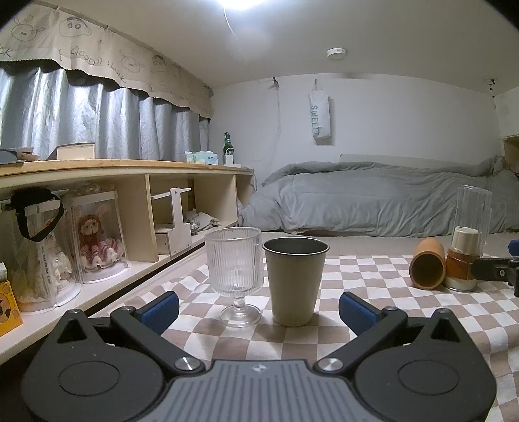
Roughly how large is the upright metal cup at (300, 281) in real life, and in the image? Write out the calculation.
True span ≈ 12.1 cm
Edge pixels: (294, 236), (307, 323)
Span in the image = √((307 − 294)² + (323 − 236)²) = 88 px
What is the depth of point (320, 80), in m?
1.310
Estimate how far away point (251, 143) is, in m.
1.527
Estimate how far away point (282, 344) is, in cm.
26.8
